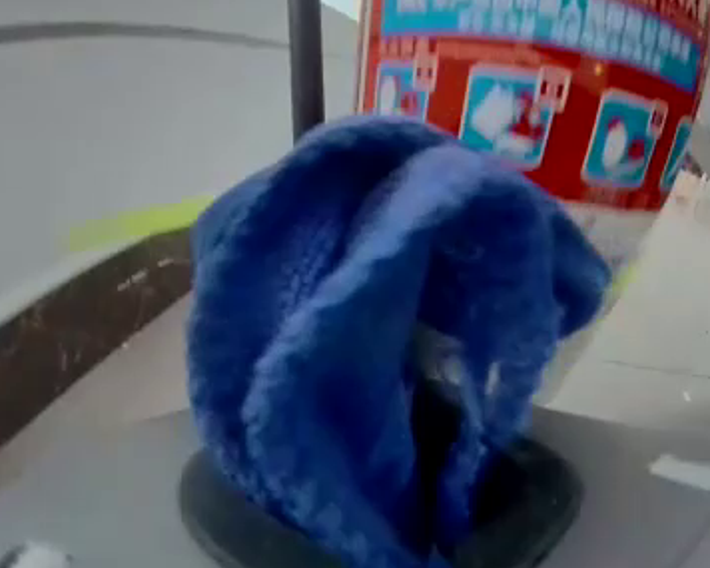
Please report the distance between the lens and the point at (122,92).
0.189 m
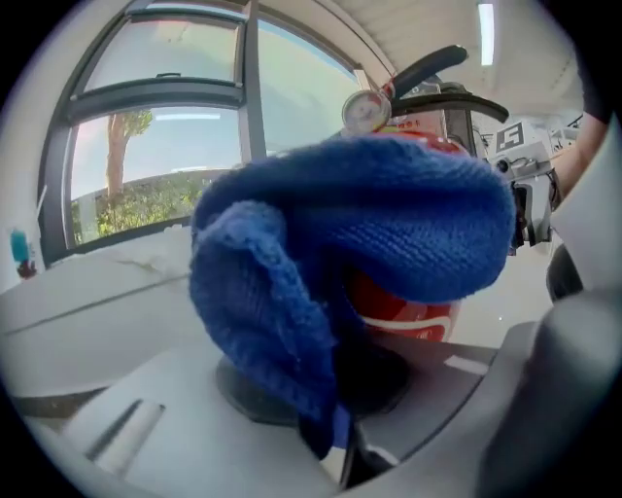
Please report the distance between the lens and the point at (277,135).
0.714 m
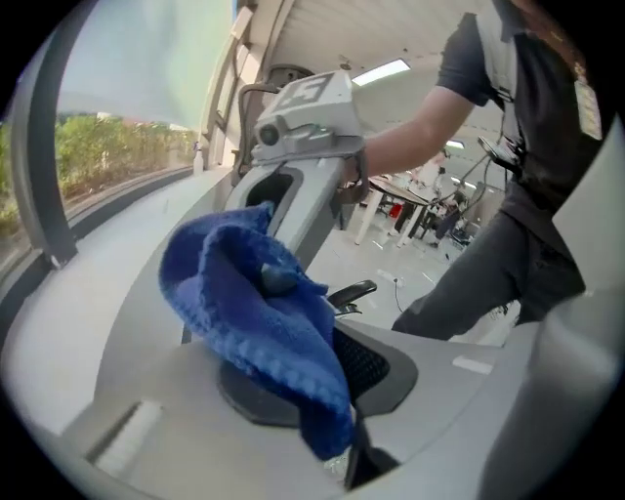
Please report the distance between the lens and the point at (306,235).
0.097 m
